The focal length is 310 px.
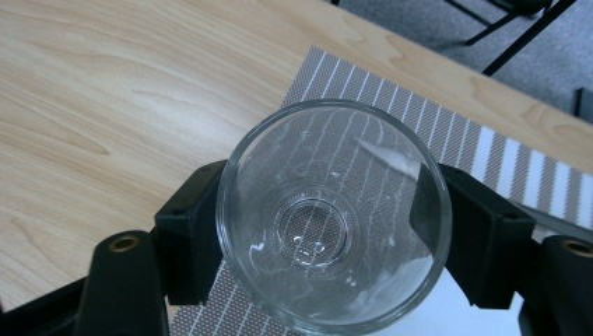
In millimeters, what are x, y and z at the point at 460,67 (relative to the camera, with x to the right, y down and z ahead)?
(140, -85, 256)

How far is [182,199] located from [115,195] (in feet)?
0.468

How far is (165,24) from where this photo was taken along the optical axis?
22.9cm

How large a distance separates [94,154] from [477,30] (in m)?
1.249

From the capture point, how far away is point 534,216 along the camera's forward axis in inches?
8.65

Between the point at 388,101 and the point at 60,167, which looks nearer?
the point at 60,167

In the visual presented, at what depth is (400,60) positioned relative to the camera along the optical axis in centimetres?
24.9

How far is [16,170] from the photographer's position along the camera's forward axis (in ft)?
0.610

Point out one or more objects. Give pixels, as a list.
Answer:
- clear drinking glass (333,213)

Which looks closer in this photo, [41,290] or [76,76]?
[41,290]

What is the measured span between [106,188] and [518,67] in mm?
1294

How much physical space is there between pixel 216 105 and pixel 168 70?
4.4cm

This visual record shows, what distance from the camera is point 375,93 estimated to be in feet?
0.779

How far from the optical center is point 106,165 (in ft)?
0.637

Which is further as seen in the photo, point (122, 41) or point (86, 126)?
point (122, 41)

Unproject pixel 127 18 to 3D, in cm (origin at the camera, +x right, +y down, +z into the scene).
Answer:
(-12.6, -11.1, 22.6)

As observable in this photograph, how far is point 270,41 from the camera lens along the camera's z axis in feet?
0.779

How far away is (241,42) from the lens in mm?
234
